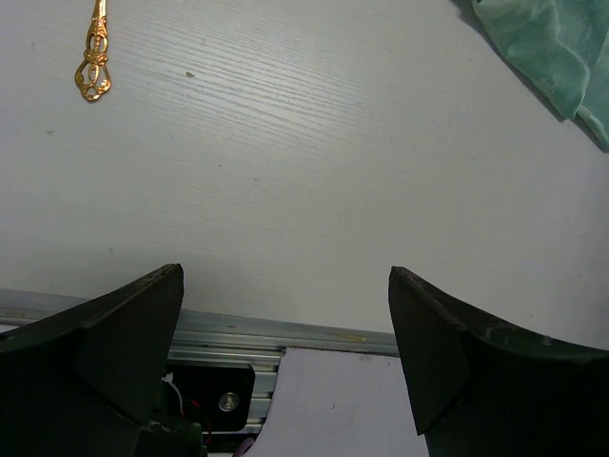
Input: Checking alignment with the gold utensil: does the arm go left or right? Answer in JSON.
Output: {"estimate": "left"}
Input: What is the distance that the fingertips are from the green cloth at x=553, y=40? Give it in centimeters. Answer in JSON.
Output: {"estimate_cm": 40.7}
Input: How far is the gold utensil beyond where the jaws currently end, along the gripper axis? Give it in centimeters. Answer in JSON.
Output: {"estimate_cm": 19.5}
